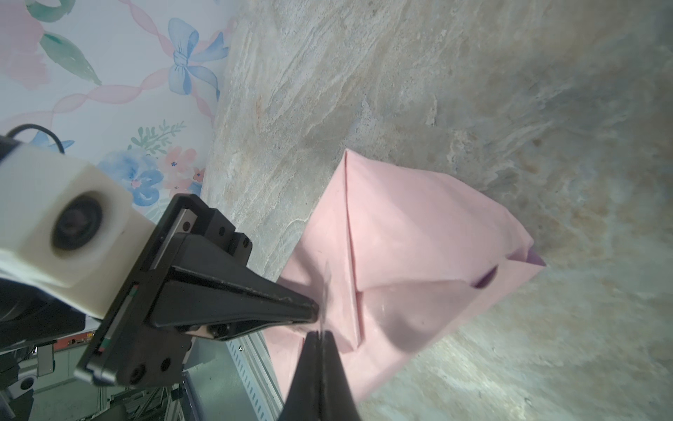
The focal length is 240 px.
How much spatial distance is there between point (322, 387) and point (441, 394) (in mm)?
206

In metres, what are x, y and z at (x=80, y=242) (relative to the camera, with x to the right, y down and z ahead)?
(-0.091, 0.011, 0.090)

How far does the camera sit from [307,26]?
340 millimetres

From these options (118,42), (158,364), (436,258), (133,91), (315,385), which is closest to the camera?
(315,385)

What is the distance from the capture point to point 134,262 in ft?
0.45

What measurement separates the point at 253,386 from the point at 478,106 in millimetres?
506

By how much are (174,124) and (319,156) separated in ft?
1.55

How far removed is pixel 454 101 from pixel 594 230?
0.415 feet

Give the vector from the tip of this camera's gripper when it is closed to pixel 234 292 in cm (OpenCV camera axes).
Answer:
(-4.4, -1.0, 3.2)

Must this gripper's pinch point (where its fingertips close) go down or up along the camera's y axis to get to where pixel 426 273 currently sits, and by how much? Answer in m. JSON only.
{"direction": "up", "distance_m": 0.028}

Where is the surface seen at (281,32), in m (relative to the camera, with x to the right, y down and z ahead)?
(-0.061, -0.272, 0.386)

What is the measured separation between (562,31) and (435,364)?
0.831ft

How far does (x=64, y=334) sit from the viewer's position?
7.27 inches

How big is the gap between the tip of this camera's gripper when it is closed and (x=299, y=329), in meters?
0.05

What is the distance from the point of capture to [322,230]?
128mm

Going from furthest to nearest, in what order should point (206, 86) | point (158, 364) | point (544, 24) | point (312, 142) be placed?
point (206, 86) → point (312, 142) → point (544, 24) → point (158, 364)

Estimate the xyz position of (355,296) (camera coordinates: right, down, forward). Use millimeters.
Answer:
(17, 38, 110)

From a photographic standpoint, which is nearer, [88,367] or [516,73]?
[88,367]

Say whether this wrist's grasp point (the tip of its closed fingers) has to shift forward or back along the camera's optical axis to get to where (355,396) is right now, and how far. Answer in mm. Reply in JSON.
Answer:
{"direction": "forward", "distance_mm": 19}

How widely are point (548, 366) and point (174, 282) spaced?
0.24m

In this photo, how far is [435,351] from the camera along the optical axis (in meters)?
0.21

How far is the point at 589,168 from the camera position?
0.15m

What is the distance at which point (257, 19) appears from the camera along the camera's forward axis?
0.44 m

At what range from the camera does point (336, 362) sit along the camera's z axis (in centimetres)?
7.4

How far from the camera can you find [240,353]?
18.22 inches
